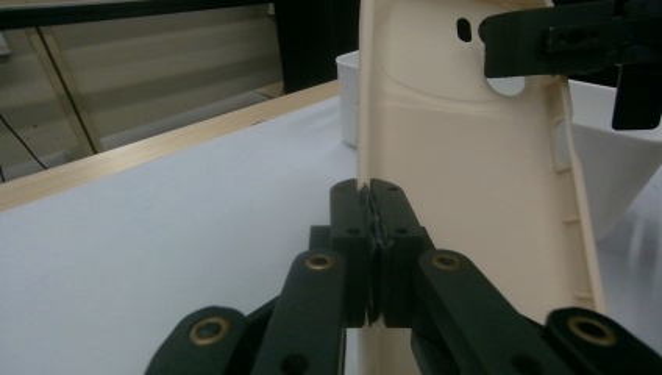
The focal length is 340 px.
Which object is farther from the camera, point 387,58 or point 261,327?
point 387,58

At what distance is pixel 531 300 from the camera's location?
14.1 centimetres

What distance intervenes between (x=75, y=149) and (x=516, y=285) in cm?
153.4

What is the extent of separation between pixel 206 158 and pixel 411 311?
1.084ft

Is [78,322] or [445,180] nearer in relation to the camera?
[445,180]

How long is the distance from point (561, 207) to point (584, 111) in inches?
7.35

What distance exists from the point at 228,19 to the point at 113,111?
626 mm

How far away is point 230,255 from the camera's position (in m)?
0.253

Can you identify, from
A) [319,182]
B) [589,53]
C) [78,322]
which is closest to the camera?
[589,53]

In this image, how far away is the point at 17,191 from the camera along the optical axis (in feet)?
1.143

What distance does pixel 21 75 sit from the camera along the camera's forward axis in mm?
1062

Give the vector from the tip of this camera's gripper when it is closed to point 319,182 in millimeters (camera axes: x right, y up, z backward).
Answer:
(-22, 13, -217)

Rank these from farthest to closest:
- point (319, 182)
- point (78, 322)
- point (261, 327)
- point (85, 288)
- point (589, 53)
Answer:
1. point (319, 182)
2. point (85, 288)
3. point (78, 322)
4. point (589, 53)
5. point (261, 327)

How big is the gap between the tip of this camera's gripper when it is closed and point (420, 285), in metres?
0.047

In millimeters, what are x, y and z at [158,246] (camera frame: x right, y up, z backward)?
(-133, -45, -259)

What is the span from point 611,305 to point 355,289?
0.238 meters

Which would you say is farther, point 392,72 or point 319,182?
point 319,182

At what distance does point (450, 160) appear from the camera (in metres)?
0.160

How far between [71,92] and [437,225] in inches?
57.15

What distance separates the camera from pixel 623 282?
0.239 m

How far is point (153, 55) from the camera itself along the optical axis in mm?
1330

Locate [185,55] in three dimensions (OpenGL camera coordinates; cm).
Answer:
(-61.6, 55.7, -141.8)

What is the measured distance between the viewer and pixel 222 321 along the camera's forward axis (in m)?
0.058

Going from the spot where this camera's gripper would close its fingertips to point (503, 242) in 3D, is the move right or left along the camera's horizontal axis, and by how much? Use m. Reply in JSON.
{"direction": "right", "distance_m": 0.067}

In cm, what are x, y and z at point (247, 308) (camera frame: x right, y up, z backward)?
(-5.4, -7.7, -21.7)

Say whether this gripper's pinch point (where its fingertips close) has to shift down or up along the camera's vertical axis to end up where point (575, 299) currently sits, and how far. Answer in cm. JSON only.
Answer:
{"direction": "down", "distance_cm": 4.0}

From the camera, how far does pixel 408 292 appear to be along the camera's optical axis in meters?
0.077
